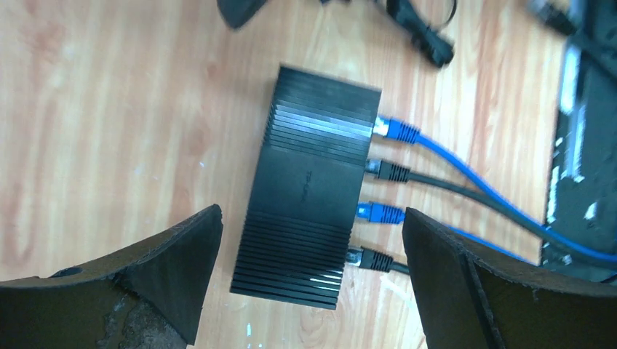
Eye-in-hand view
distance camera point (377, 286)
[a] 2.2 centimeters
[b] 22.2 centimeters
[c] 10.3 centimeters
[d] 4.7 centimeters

[b]

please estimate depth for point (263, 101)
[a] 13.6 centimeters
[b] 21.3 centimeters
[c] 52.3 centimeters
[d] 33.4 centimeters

[b]

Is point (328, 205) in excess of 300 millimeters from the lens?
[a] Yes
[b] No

[b]

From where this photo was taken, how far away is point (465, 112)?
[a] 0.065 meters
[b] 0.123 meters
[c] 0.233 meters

[c]

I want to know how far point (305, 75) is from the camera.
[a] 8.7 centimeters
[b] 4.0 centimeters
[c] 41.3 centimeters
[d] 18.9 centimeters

[d]

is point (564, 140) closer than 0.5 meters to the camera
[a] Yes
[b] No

[a]

